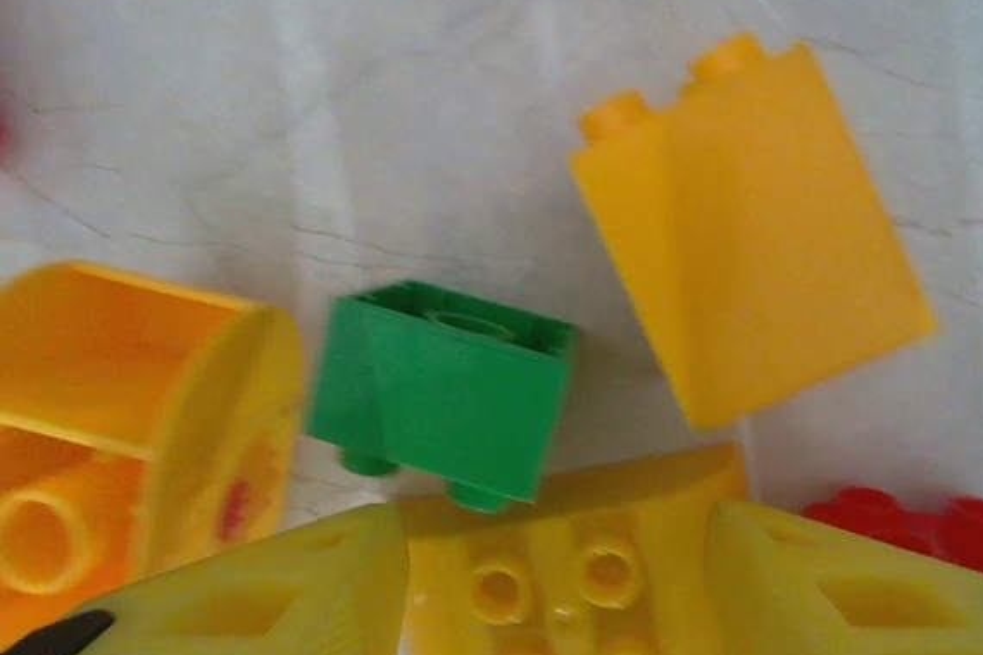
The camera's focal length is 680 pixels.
[request] In the camera's image, would moving the tall yellow brick near x=751, y=238 straight to the right head it toward the yellow studded brick near x=569, y=548? Return JSON.
[reply] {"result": "no"}
[request] When the tall yellow brick near x=751, y=238 is spotted after the yellow studded brick near x=569, y=548 during a straight side-to-side glance across the photo, toward which side, right or left, is the glance moving? Return JSON.
[reply] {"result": "right"}
